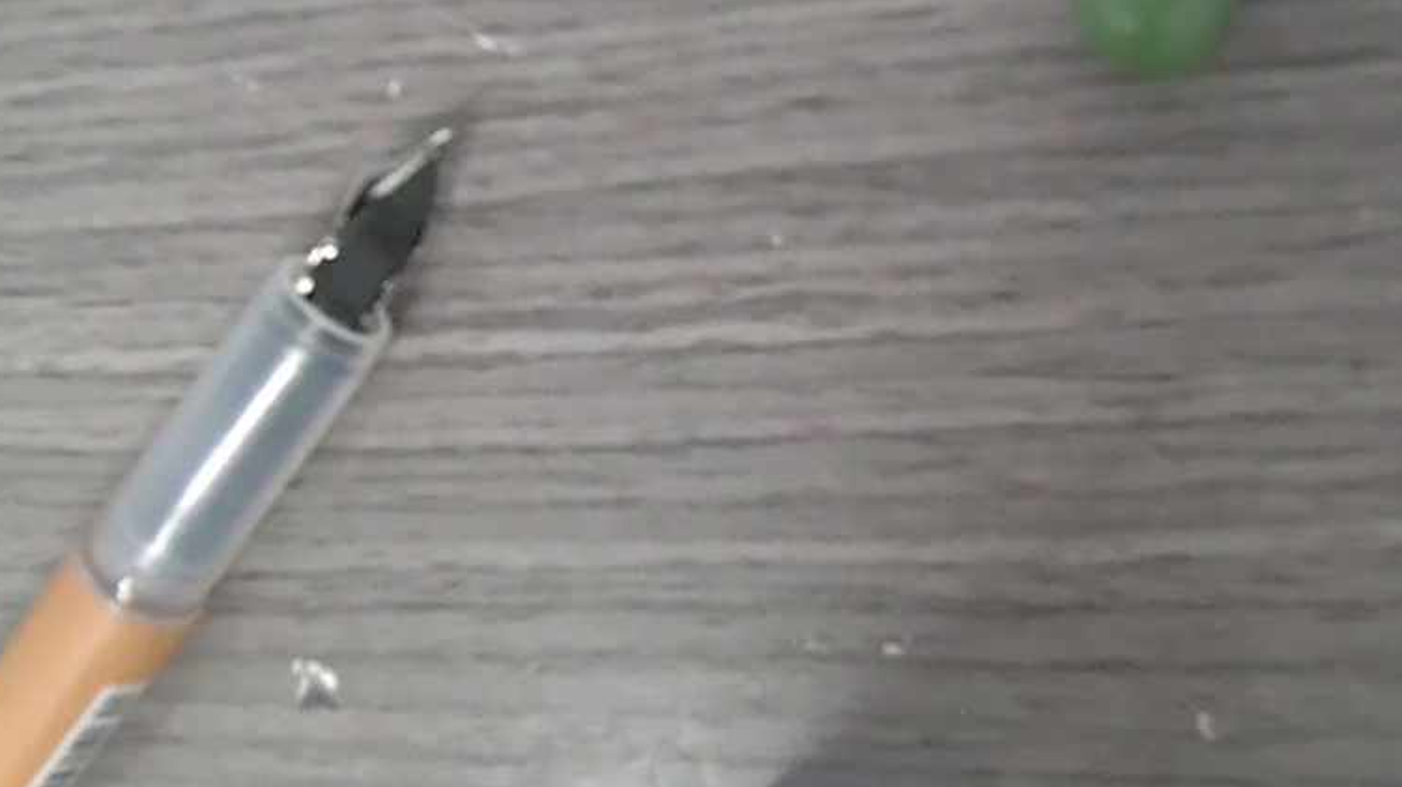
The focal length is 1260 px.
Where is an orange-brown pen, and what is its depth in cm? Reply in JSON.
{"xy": [129, 591], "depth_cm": 10.8}
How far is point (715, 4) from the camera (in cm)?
9.9
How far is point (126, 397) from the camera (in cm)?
11.5
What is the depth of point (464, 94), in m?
0.104
